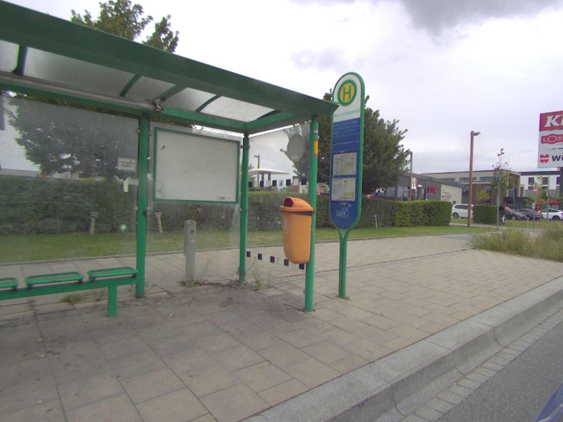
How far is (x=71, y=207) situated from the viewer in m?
9.50

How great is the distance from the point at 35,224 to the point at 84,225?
112 cm

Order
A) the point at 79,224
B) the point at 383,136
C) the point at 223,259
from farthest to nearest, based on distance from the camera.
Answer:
1. the point at 383,136
2. the point at 79,224
3. the point at 223,259

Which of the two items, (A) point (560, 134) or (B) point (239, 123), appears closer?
(B) point (239, 123)

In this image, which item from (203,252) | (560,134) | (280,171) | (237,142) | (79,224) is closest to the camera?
(237,142)

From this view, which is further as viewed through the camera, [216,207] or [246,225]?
[216,207]

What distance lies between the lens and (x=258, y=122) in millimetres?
4924

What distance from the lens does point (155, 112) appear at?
4.42 metres

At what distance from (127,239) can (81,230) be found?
229 cm

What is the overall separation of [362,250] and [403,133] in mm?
8987

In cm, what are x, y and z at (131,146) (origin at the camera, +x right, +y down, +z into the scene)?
(-182, -76, 431)

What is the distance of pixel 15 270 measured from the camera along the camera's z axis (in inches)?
214

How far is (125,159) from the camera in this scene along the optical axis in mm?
4316

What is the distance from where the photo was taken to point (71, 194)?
373 inches

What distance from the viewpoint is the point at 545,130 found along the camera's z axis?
66.4 m

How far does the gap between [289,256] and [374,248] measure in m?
2.89

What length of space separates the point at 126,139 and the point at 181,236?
5767 mm

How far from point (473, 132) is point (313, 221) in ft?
70.4

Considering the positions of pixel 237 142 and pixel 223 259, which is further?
pixel 223 259

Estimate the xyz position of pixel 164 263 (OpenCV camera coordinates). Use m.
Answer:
(-2.09, 0.91, 6.35)

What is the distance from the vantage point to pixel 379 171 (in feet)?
46.6

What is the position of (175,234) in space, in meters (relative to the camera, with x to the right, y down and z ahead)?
(-3.02, 0.66, 10.15)

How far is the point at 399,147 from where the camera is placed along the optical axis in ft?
52.6
